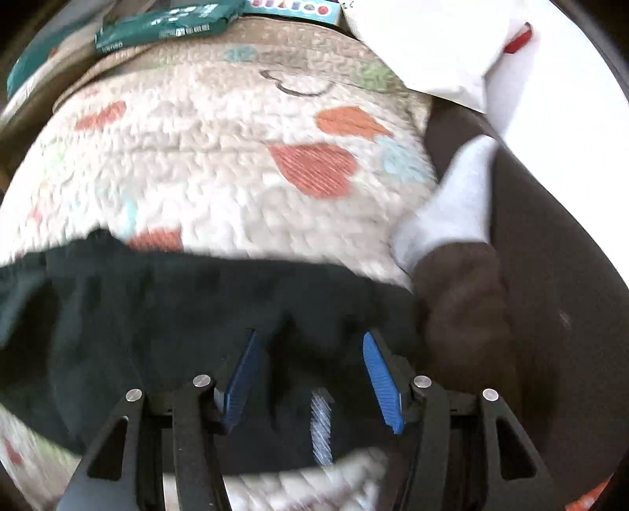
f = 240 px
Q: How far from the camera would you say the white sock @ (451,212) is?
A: 212 millimetres
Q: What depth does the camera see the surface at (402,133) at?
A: 320 millimetres
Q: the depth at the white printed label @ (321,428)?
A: 135 millimetres
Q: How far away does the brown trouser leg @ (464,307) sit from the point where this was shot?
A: 156 millimetres
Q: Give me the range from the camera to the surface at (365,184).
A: 256 millimetres
